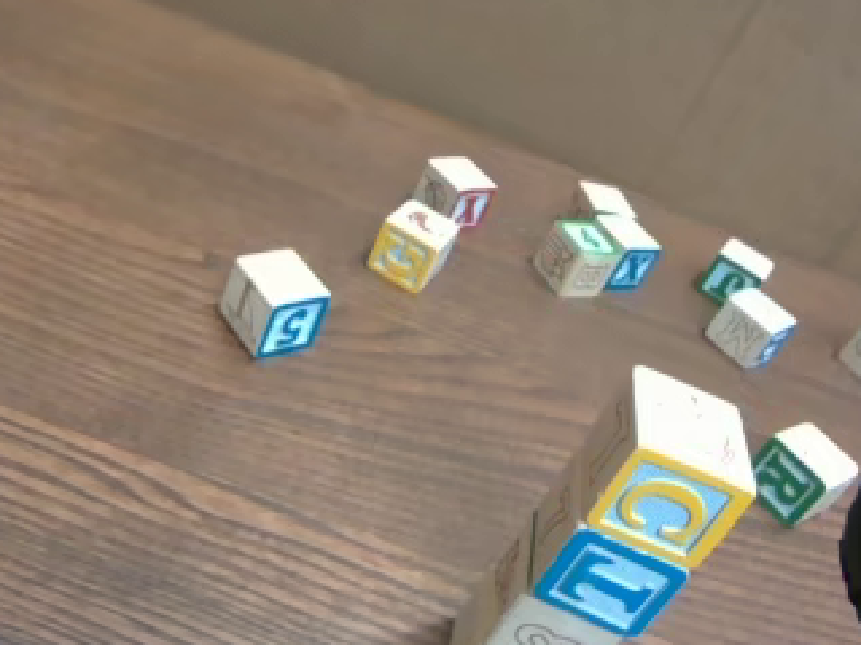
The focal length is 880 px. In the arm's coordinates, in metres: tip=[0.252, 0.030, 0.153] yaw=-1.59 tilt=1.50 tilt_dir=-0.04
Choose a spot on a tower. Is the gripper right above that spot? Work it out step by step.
Tower: pixel (657, 522)
Going straight down, the gripper lands: below the image
Gap right in the image ≈ 0.096 m
Gap up in the image ≈ 0.074 m
Image right, in the arm's axes = (cos(yaw), sin(yaw)) = (cos(-1.59), sin(-1.59)) = (-0.019, -1.000)
Image up, in the arm's axes = (-sin(yaw), cos(yaw)) = (1.000, -0.019)
Move = gap right * image right + gap up * image up = 0.096 * (-0.019, -1.000) + 0.074 * (1.000, -0.019) = (0.072, -0.097) m
Target = tip + move = (0.252, 0.030) + (0.072, -0.097) = (0.324, -0.067) m
Distance to move = sqrt(0.072^2 + (-0.097)^2) = 0.121 m
Lined up (within 0.02 m)? 0.121 >= 0.02, so no
